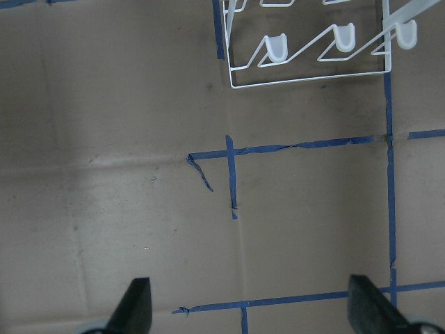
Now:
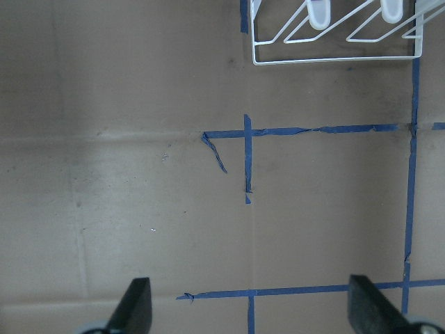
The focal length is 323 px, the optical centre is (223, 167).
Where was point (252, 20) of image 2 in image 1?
[227, 48]
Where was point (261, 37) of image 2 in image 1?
[237, 62]
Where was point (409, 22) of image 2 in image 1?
[377, 40]
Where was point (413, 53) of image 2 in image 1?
[383, 68]
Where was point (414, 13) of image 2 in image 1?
[380, 31]
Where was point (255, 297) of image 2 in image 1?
[247, 308]
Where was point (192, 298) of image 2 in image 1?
[187, 311]
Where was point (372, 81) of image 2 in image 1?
[346, 97]
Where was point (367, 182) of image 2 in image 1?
[348, 193]
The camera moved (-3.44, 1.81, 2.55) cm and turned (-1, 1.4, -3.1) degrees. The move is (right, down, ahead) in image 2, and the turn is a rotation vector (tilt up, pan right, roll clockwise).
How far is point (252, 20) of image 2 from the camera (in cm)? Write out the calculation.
In image 1: (227, 48)
Lens distortion: small
With the camera's turn undone = (227, 48) rotated by (1, -1.4, 3.1) degrees = (226, 42)
Shift in x = 226 - 252 = -26 px
Pixels from centre = 226 - 223 = 3 px
Depth = (focal length * move right - pixels from centre * move ahead) / shift = (323 * (-3.44) - 3 * 2.55) / (-26) = (-1111.12 - 7.65) / (-26) = -1118.77 / (-26) = 43.0 cm
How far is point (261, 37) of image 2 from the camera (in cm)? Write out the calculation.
In image 1: (237, 62)
Lens distortion: small
With the camera's turn undone = (237, 62) rotated by (1, -1.4, 3.1) degrees = (235, 57)
Shift in x = 235 - 261 = -26 px
Pixels from centre = 235 - 223 = 12 px
Depth = (focal length * move right - pixels from centre * move ahead) / shift = (323 * (-3.44) - 12 * 2.55) / (-26) = (-1111.12 - 30.6) / (-26) = -1141.72 / (-26) = 43.9 cm
